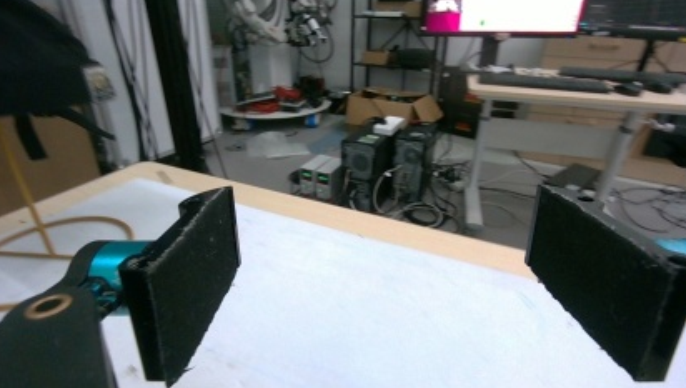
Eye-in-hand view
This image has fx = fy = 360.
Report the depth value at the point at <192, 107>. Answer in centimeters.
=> About 139.3 cm.
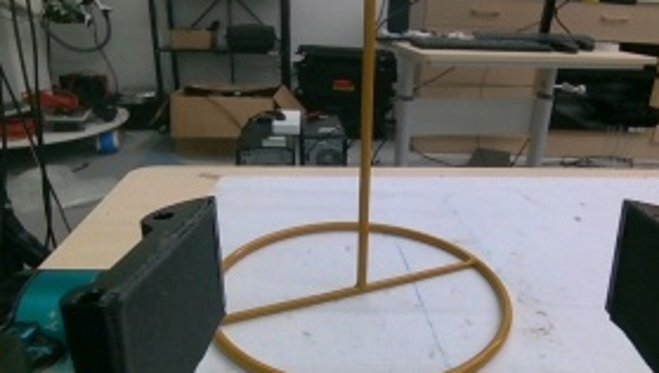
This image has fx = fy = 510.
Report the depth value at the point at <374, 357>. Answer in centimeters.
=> About 22.8 cm.
